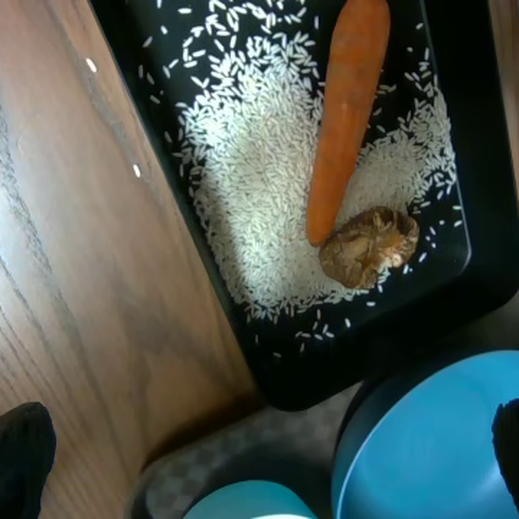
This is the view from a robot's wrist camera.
If the gripper moves 380 mm in the direction it points, is it still short of the carrot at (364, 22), or not? (Y/N)
Answer:
N
